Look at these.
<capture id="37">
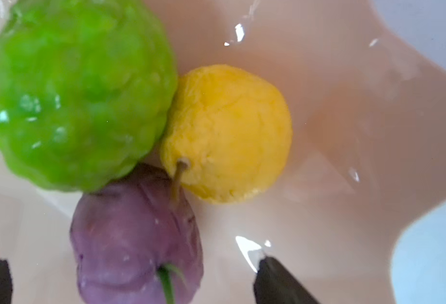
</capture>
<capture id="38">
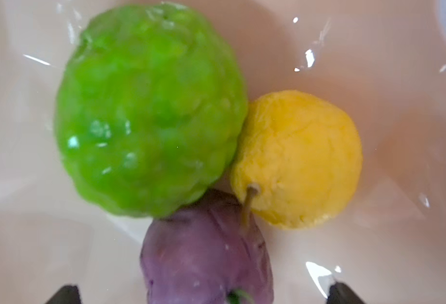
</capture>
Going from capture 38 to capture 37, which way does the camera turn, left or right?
Right
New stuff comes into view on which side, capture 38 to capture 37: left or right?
Right
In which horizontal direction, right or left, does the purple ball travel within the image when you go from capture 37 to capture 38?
Right
